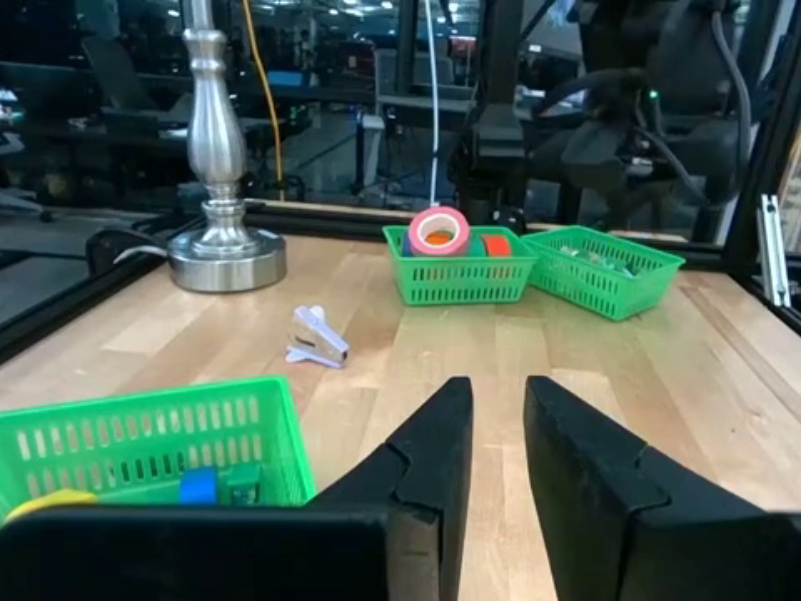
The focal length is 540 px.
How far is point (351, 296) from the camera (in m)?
0.59
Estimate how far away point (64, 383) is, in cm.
40.1
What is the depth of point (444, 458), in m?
0.07
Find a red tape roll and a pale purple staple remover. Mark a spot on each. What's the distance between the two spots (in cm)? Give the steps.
Red tape roll: pixel (439, 232), depth ≈ 57.1 cm
Pale purple staple remover: pixel (316, 339), depth ≈ 45.5 cm
Difference in the image plane ≈ 14.7 cm
Depth difference = 57.1 − 45.5 = 11.6 cm
Total distance = √(difference in the image plane² + depth difference²) = √(14.7² + 11.6²) = 18.7 cm
